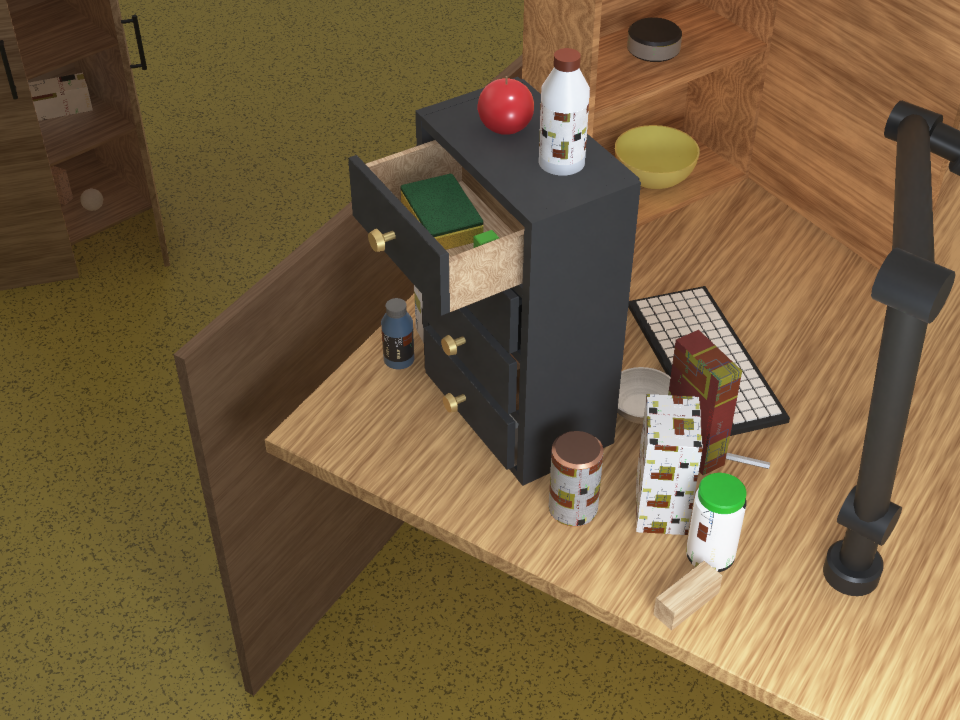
Does the camera see the surface at [73, 45] at a greater distance than the box seen at [668, 464]? True or false? Answer: True
Does the camera see the surface at [145, 711] at a greater distance than the can seen at [575, 478]? True or false? Answer: True
Does the camera see the surface at [536, 331] at a greater distance than the surface at [810, 158]? True or false? Answer: False
Does the camera see the surface at [507, 225] at a greater distance than the surface at [305, 216]? True or false? Answer: False
I'm checking: the surface at [451, 639] further than 6 m from the camera? True or false? Answer: False
how far apart the box seen at [668, 464] and the surface at [810, 158]
(Unit: m) Answer: Around 0.75 m
